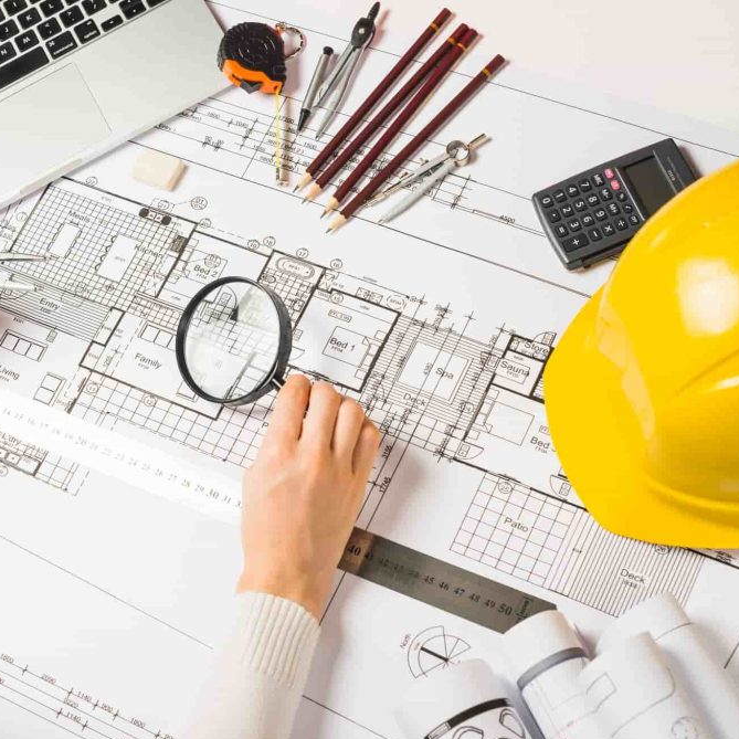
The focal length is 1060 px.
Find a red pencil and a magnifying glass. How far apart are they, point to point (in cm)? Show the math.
Red pencil: at (404, 116), depth ≈ 77.3 cm
Magnifying glass: at (234, 341), depth ≈ 73.7 cm
Gap in the image plane ≈ 20.8 cm
Depth gap = 77.3 − 73.7 = 3.6 cm
Total distance = √(gap in the image plane² + depth gap²) = √(20.8² + 3.6²) = 21.1 cm
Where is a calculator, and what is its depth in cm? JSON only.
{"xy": [611, 202], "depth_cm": 73.1}
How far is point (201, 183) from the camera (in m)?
0.795
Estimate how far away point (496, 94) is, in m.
0.776
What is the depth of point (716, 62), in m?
0.763
